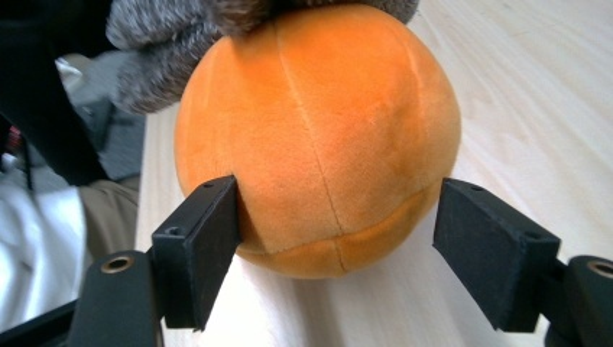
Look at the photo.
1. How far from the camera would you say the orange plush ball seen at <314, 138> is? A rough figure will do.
around 10 cm
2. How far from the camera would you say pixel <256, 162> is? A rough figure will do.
around 10 cm
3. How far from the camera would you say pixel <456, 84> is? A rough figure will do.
around 24 cm
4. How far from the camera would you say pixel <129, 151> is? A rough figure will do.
around 116 cm
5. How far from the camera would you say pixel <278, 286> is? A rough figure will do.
around 17 cm
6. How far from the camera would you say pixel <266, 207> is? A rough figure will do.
around 10 cm
